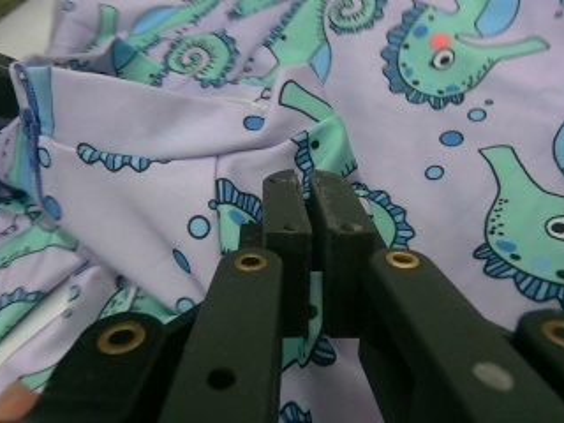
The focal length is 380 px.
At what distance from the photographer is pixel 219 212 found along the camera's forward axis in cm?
12.2

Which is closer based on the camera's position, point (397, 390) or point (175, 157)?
point (397, 390)

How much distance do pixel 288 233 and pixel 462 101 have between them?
0.355 ft

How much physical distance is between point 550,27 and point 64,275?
0.22 m

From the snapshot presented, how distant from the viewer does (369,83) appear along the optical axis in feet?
0.54

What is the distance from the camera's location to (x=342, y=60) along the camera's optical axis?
17.6 centimetres

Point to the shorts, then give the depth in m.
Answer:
(170, 196), 0.128 m

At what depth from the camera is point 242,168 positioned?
130 mm

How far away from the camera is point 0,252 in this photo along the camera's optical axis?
0.557ft

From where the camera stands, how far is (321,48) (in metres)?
0.18

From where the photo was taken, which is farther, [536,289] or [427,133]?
[427,133]

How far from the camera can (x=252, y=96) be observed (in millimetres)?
170

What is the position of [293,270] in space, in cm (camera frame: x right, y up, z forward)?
(0.2, -1.3, 8.4)

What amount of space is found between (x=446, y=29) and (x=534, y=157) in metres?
0.07

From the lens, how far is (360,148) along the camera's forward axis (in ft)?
0.49

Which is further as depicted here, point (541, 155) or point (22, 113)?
point (22, 113)

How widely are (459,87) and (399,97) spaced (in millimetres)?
23

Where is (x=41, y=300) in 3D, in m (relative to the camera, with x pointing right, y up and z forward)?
(-0.097, -0.036, 0.151)
